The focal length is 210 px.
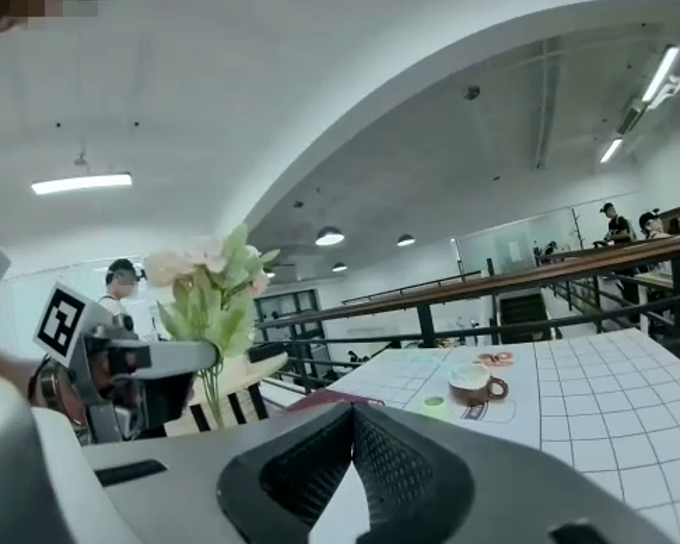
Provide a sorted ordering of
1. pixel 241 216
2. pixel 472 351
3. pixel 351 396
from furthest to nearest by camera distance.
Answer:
pixel 241 216 → pixel 472 351 → pixel 351 396

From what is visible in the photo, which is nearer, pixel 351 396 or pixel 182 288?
pixel 182 288

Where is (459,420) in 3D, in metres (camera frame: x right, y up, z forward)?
(0.237, -0.295, 0.324)

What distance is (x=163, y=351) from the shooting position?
0.498 ft

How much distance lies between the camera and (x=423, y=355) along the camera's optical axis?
73.3cm

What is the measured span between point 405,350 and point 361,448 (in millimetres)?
871

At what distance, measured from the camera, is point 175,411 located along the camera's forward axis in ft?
0.588

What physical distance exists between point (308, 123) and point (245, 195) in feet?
3.694

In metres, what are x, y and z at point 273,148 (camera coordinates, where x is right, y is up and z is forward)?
(-0.609, 1.121, 1.774)

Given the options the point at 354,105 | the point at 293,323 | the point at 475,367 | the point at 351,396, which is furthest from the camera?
the point at 293,323

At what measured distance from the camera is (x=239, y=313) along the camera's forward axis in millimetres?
202

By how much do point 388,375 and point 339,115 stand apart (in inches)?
58.24

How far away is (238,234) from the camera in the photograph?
0.691 feet

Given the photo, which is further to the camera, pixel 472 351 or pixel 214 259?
pixel 472 351

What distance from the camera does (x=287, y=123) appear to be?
5.324 feet

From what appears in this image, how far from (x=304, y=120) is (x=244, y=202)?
1142 mm

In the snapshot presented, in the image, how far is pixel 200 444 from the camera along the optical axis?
5.1 cm

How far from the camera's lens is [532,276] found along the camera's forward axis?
25.23 inches

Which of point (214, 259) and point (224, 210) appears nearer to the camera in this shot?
point (214, 259)

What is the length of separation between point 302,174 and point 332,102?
60.8 cm

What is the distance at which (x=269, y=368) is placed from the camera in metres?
1.118

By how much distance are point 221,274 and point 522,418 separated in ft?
1.725

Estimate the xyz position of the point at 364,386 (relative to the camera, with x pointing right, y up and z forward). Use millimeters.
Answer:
(74, -363, 607)
